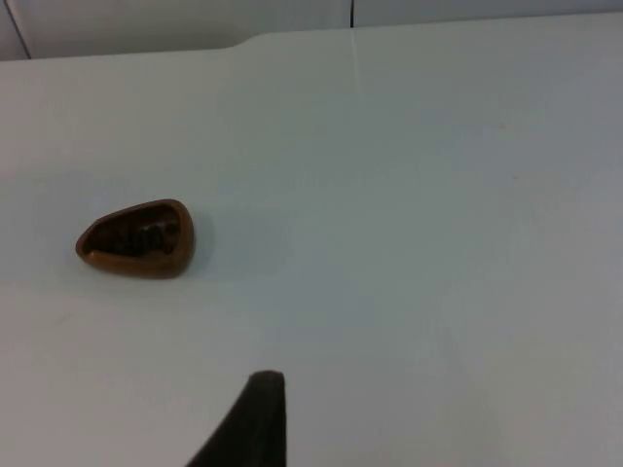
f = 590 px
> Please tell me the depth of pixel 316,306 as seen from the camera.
Maybe 46.3 centimeters.
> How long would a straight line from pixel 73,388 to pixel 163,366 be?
Around 6.3 centimeters, point to point.
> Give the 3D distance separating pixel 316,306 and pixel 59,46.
It comes to 49.3 centimeters.
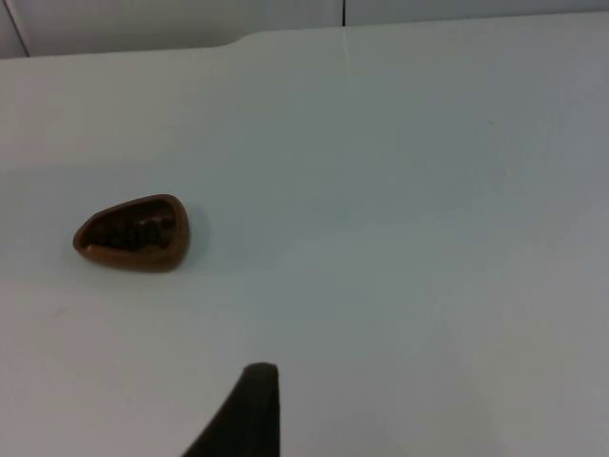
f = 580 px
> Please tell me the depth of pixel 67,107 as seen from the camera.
Maybe 63.6 centimeters.
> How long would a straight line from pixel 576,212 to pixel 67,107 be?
Around 52.5 centimeters, point to point.
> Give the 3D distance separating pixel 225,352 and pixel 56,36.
It comes to 49.4 centimeters.
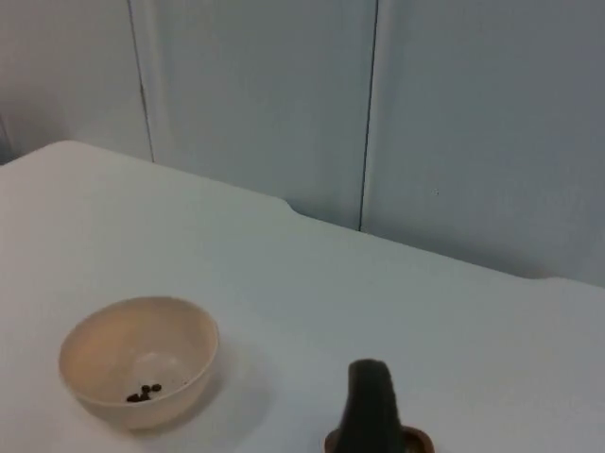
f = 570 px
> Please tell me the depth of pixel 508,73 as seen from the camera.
Maybe 65.1 centimeters.
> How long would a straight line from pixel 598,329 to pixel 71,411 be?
Around 57.7 centimeters, point to point.
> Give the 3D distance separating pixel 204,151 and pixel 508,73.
It comes to 48.9 centimeters.
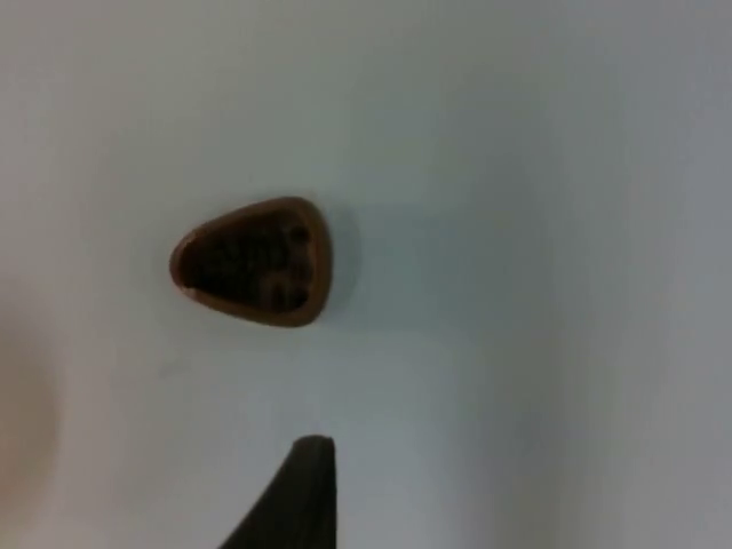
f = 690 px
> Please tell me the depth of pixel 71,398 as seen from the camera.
Maybe 42.6 centimeters.
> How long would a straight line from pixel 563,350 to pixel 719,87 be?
Around 18.3 centimeters, point to point.
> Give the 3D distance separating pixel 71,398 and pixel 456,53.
It comes to 31.8 centimeters.
